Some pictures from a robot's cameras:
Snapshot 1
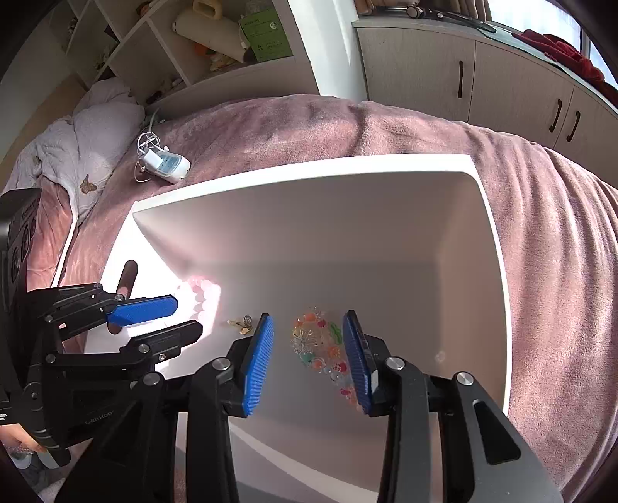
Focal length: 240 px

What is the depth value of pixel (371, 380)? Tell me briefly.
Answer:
That's 7.0 centimetres.
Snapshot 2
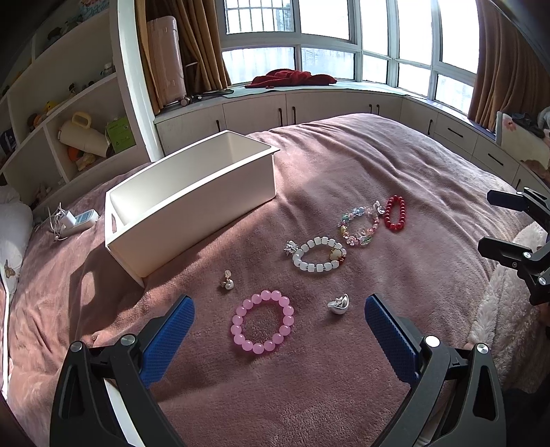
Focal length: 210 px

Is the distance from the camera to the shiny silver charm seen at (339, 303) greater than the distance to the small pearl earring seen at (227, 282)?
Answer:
no
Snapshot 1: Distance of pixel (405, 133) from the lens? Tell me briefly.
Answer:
Approximately 24.7 centimetres.
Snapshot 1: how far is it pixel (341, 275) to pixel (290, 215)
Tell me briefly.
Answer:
They're about 7.2 centimetres apart.
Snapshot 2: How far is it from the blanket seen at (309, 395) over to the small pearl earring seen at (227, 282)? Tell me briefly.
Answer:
I get 16.9 centimetres.
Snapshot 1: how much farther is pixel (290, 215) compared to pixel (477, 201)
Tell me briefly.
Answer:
Depth difference is 6.4 centimetres.
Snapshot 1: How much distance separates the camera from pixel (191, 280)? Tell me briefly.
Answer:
About 24.9 centimetres.
